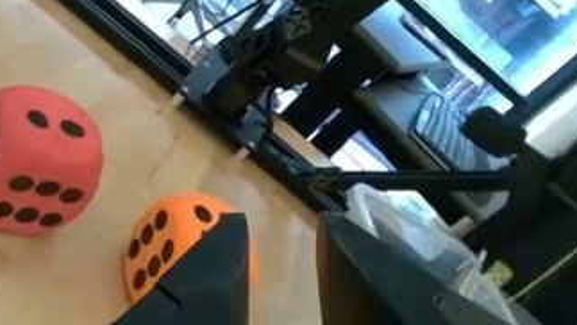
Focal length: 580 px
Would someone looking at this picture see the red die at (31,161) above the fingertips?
yes
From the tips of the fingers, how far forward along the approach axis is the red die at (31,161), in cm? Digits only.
28.8
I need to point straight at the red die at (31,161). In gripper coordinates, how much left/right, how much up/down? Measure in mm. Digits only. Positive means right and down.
(-148, 101)
